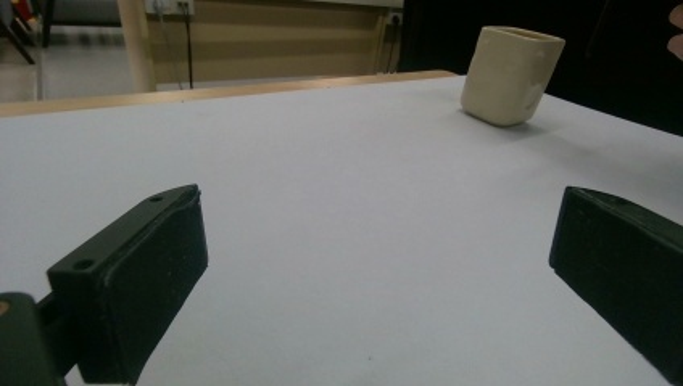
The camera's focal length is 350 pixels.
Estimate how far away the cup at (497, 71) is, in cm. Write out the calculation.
True span ≈ 9.8 cm
Opposite edges: (470, 63), (545, 87)
Span in pixels = √((545 - 470)² + (87 - 63)²) = 79 px
Distance from the camera = focal length × true span / span in pixels = 350 × 9.8 / 79 = 43.4 cm
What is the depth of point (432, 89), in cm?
56.3
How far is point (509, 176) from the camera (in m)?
0.339
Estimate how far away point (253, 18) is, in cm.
153.9
